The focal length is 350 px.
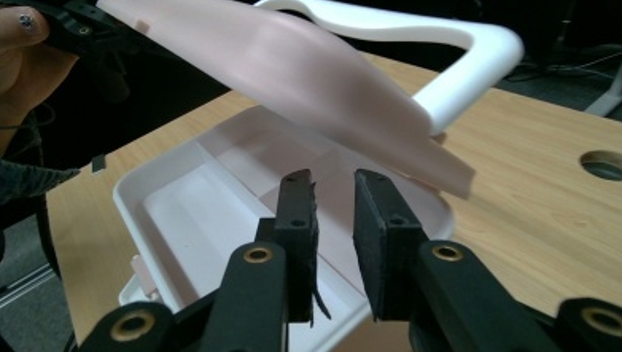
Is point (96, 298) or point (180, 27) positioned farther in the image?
point (96, 298)

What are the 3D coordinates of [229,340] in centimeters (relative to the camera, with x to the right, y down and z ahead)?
(-1.2, 2.4, 5.0)

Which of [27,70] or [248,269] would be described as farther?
[27,70]

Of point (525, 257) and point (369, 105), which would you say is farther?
point (525, 257)

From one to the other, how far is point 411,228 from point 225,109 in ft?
1.875

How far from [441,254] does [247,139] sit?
0.272 meters

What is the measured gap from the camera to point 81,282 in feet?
1.221

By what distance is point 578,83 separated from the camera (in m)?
1.612

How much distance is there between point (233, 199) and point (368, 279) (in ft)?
0.649

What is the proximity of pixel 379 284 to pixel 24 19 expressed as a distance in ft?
0.860

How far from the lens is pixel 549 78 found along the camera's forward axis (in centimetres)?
168.0

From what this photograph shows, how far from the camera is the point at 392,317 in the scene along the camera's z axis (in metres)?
0.080

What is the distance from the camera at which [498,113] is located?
18.40 inches

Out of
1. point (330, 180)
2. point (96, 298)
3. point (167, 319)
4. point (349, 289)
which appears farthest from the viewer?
point (96, 298)

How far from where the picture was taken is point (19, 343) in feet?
3.499

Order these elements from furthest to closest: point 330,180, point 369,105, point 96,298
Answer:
point 96,298, point 330,180, point 369,105

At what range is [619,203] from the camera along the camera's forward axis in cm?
33.5

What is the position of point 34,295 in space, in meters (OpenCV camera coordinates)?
(-0.978, 0.422, 1.198)

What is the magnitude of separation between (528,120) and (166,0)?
449 millimetres

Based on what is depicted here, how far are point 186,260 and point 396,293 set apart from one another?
0.191 meters

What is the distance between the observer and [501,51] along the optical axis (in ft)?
0.567

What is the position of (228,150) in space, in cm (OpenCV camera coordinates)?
(-7.6, -2.3, 31.7)

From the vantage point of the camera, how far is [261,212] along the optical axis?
23.9cm
